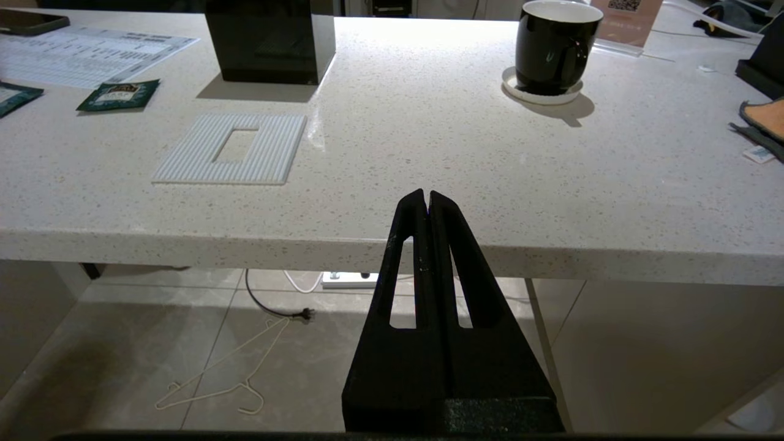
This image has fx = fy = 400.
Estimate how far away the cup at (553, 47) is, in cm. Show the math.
Actual size ≈ 8.5 cm
Endpoints: (517, 39), (588, 55)
Apparent size = sqrt((588 - 517)^2 + (55 - 39)^2) = 73 px
Depth = focal length * actual size / apparent size = 400 * 8.5 / 73 = 46.6 cm
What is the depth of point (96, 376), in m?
1.133
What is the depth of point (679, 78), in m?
0.577
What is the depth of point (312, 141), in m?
0.436
